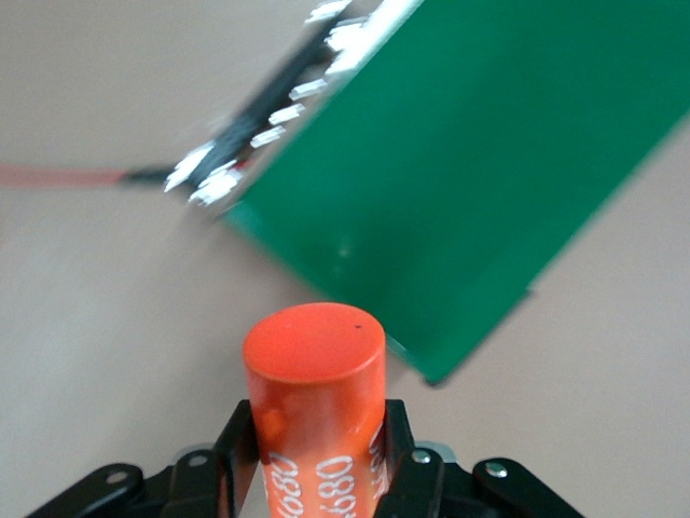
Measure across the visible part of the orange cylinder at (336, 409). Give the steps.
True size ~ 4.1 cm
Edge pixels: (252, 411), (384, 409)
Apparent size = sqrt((384 - 252)**2 + (411 - 409)**2) = 132 px
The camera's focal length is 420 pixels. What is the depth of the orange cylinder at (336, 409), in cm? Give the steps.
Depth = focal length * true size / apparent size = 420 * 4.1 / 132 = 13.0 cm
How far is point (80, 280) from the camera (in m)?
0.259
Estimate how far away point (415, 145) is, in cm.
20.1
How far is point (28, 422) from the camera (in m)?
0.276
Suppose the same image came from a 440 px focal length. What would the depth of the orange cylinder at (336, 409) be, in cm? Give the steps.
Depth = focal length * true size / apparent size = 440 * 4.1 / 132 = 13.7 cm
